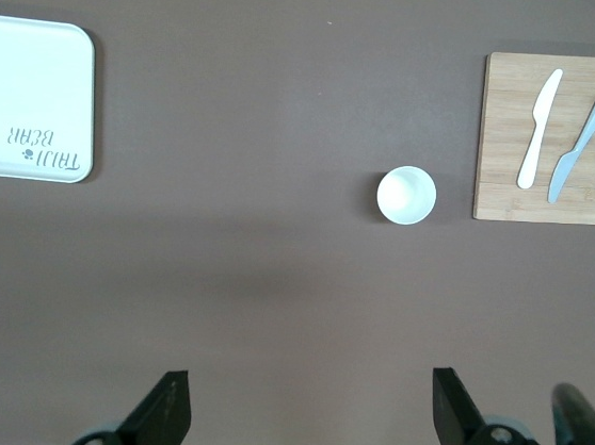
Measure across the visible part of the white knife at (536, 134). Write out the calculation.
Physical size ≈ 16.7 cm
Endpoints: (522, 188), (552, 73)
Size in pixels = √((552 − 522)² + (188 − 73)²) = 119 px
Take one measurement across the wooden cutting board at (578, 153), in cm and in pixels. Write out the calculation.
Physical size ≈ 23.6 cm
Endpoints: (575, 222), (583, 57)
Size in pixels = √((583 − 575)² + (222 − 57)²) = 165 px
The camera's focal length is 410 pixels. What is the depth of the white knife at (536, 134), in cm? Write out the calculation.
Distance from the camera = focal length × physical size ÷ size in pixels = 410 × 16.7 ÷ 119 = 57.5 cm
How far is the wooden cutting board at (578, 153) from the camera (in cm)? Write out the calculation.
Distance from the camera = focal length × physical size ÷ size in pixels = 410 × 23.6 ÷ 165 = 58.6 cm
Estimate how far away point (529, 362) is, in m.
0.658
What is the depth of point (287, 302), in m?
0.638
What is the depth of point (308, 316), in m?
0.641
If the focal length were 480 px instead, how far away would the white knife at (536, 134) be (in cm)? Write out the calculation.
Distance from the camera = focal length × physical size ÷ size in pixels = 480 × 16.7 ÷ 119 = 67.4 cm
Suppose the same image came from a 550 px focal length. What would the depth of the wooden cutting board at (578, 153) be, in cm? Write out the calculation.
Distance from the camera = focal length × physical size ÷ size in pixels = 550 × 23.6 ÷ 165 = 78.7 cm
